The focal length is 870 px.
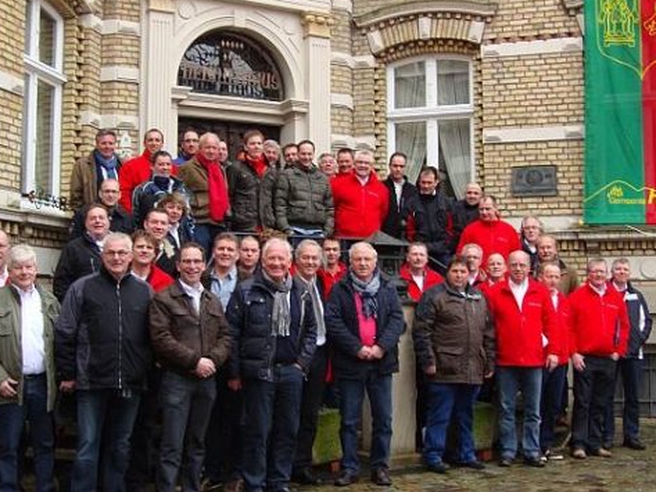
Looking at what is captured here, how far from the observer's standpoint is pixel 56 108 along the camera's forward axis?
9723 mm

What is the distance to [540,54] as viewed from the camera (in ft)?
36.7

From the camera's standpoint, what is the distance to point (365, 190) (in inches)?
354

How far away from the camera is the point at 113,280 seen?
5.70 m

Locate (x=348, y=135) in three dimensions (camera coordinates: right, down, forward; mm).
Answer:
(274, -1479, 11684)

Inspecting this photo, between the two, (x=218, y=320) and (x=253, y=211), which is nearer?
(x=218, y=320)

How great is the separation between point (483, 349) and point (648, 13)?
5.61 meters

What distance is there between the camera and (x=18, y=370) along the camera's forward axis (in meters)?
5.68

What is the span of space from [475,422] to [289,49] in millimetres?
5684

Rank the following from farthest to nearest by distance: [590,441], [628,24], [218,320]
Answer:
1. [628,24]
2. [590,441]
3. [218,320]

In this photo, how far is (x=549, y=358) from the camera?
7.79m

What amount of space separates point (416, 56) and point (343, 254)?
439 centimetres

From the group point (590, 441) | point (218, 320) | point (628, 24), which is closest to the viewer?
point (218, 320)

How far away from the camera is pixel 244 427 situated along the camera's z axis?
20.4 feet

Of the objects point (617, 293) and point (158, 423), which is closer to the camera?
point (158, 423)

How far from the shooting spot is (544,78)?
36.5 feet

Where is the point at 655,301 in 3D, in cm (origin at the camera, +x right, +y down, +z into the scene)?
(385, 66, 1040)

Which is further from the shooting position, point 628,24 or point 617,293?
point 628,24

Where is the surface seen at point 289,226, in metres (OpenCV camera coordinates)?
(-0.38, -0.19, 8.39)

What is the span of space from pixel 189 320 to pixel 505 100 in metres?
6.77

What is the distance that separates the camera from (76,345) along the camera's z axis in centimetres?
561

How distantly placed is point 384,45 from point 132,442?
23.5 ft

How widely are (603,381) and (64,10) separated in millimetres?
6964
